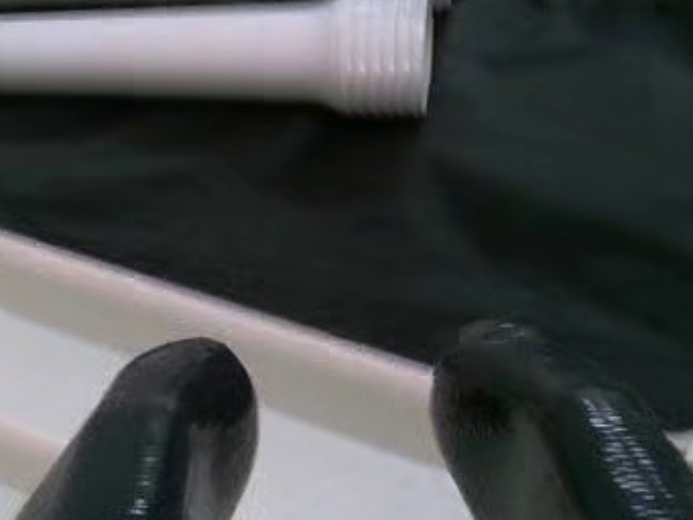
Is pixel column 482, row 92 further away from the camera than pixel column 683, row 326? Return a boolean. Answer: True
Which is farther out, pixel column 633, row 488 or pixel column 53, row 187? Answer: Pixel column 53, row 187
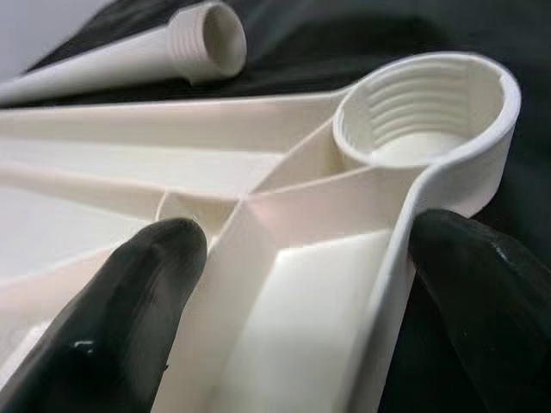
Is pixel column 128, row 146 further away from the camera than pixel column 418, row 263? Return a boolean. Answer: True
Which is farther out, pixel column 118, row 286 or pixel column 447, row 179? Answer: Pixel column 447, row 179
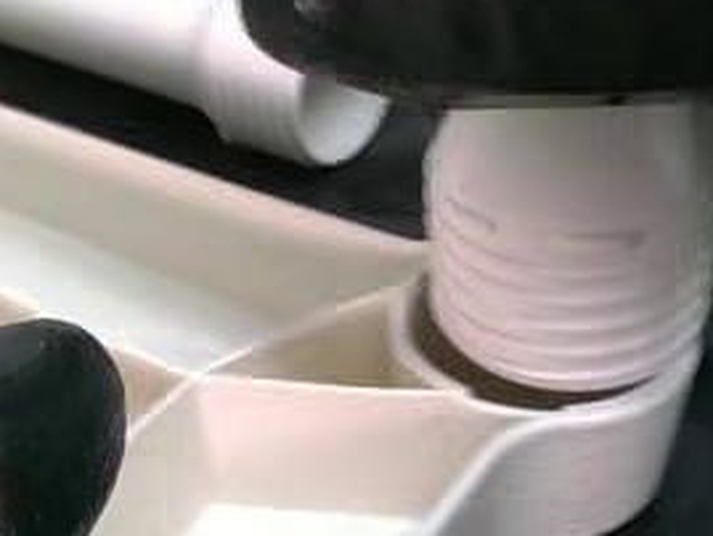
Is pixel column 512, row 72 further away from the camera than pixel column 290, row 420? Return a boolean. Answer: False
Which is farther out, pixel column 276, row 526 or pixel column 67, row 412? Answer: Pixel column 276, row 526
